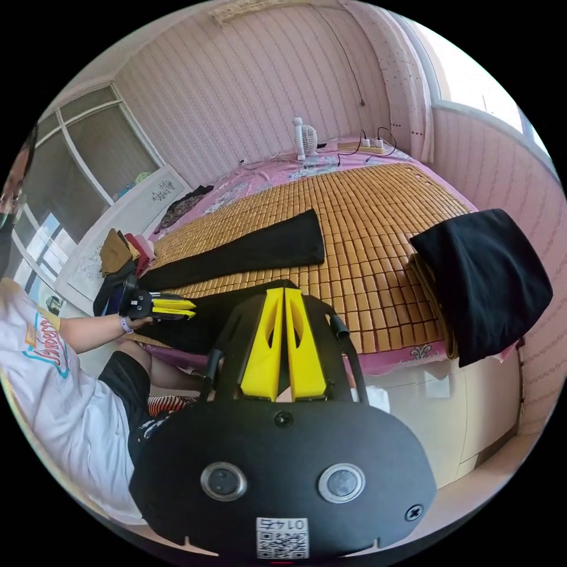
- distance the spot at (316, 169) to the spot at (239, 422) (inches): 37
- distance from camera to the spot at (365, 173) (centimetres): 54
